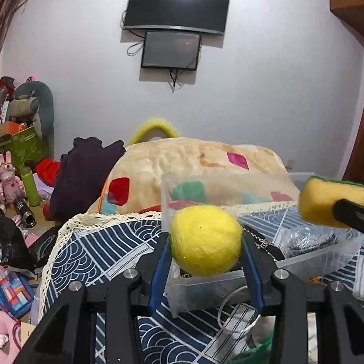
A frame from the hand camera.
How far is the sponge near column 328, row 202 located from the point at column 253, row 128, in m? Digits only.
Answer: 1.543
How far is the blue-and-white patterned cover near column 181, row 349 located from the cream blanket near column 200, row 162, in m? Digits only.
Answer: 0.594
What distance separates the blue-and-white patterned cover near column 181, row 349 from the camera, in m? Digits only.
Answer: 0.129
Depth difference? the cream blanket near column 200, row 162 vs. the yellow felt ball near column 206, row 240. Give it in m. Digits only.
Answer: 0.572
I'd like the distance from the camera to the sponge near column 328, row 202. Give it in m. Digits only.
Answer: 0.114
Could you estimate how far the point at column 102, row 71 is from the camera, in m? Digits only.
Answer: 1.185
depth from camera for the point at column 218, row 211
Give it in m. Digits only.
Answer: 0.119
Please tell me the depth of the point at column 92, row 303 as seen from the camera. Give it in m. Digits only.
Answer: 0.065
